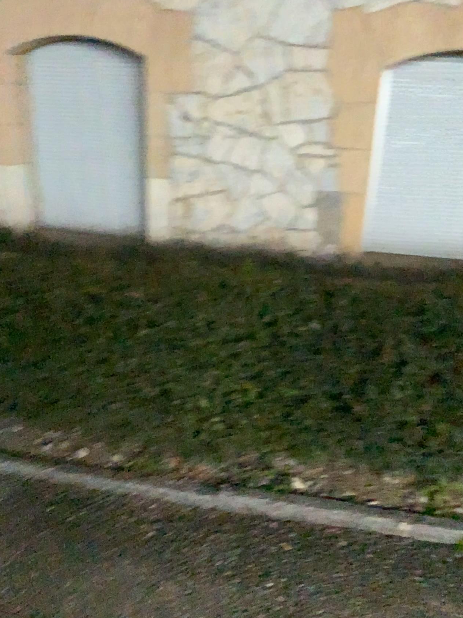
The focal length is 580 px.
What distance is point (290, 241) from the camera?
193 inches

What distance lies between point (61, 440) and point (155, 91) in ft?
11.0

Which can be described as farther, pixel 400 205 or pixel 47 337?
pixel 400 205

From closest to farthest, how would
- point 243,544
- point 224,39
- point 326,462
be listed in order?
point 243,544
point 326,462
point 224,39

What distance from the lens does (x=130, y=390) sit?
2229 millimetres

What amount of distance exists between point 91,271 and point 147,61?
3228 mm

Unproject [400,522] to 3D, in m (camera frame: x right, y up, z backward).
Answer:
(0.58, -0.74, -2.00)

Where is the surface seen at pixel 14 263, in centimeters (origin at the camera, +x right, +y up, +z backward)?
(-82, 17, -221)

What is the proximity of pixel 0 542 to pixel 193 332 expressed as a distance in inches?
37.5

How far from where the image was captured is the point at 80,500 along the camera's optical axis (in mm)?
2166

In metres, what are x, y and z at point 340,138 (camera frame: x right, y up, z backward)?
(0.88, 1.37, -4.68)

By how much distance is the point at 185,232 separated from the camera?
494 centimetres

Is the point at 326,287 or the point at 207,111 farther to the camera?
the point at 207,111

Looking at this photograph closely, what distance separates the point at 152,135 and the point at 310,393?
11.4 feet

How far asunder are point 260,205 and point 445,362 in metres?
3.25

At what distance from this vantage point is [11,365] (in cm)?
222

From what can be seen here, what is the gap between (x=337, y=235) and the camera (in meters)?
4.89

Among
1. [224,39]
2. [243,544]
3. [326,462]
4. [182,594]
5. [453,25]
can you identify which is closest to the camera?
[182,594]

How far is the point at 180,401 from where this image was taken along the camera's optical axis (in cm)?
215

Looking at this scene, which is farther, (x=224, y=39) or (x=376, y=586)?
(x=224, y=39)

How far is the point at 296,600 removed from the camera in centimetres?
175

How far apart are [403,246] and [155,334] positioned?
311 centimetres

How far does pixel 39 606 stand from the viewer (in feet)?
5.69
